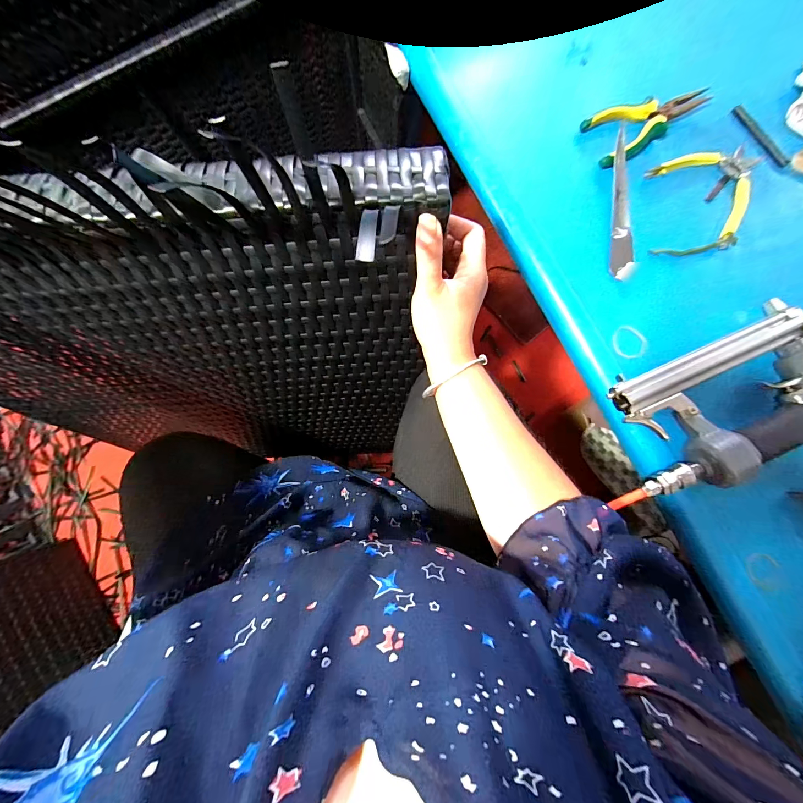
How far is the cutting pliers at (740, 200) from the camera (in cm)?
41.2
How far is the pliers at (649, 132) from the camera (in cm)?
42.2
